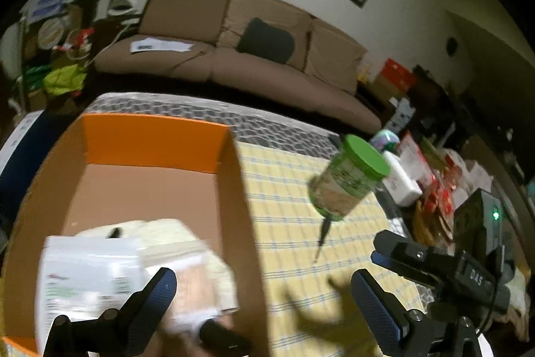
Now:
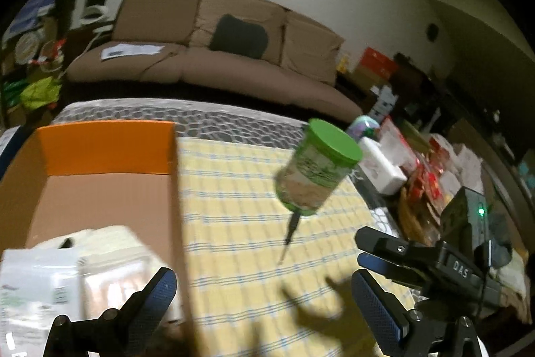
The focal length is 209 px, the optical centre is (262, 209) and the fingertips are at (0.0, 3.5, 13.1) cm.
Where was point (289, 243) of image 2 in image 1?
[322, 244]
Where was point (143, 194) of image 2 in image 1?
[190, 191]
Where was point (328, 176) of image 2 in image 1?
[359, 187]
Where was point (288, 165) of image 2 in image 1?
[323, 174]
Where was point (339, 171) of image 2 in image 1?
[369, 184]
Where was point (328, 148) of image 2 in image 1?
[363, 162]
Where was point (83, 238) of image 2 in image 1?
[134, 229]
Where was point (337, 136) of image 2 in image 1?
[370, 152]
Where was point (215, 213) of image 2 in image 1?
[259, 213]
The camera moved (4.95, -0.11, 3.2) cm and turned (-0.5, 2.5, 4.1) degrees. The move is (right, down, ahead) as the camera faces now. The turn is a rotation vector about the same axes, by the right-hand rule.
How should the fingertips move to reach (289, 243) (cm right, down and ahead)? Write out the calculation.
Same point in image 1: (322, 244)
Lens distortion: too large to triangulate
Estimated depth ≈ 32.0 cm
Right of the camera = (x - centre x) * depth / focal length = (289 - 262) * 32.0 / 209 = 4.1 cm
Down from the camera = (y - centre y) * depth / focal length = (243 - 209) * 32.0 / 209 = 5.2 cm
From the fingertips = (right, down, depth) - fingertips = (4.1, 5.2, 32.0) - (0.0, 3.5, 13.1) = (4.1, 1.7, 18.9) cm
Would closing now pinch that exact spot? no
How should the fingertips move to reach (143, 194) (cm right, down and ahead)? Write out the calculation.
Same point in image 1: (190, 191)
Lens distortion: too large to triangulate
Estimated depth ≈ 26.7 cm
Right of the camera ≈ -17.3 cm
Down from the camera ≈ -2.1 cm
From the fingertips = (right, down, depth) - fingertips = (-17.3, -2.1, 26.7) - (0.0, 3.5, 13.1) = (-17.3, -5.6, 13.6) cm
Would closing now pinch that exact spot? no
